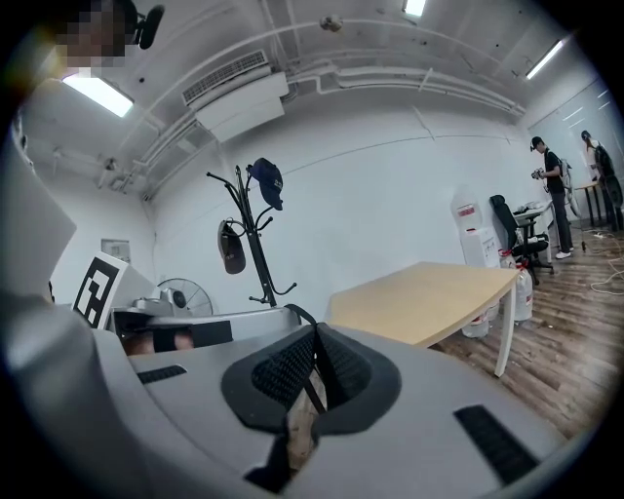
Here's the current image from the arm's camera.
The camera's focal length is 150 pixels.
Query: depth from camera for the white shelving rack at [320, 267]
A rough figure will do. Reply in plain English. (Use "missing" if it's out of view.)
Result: missing
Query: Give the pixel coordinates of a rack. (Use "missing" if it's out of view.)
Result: [255, 249]
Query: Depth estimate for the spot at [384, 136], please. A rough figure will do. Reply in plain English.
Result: Roughly 146 cm from the viewpoint.
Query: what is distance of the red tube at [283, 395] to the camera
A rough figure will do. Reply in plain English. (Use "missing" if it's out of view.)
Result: missing
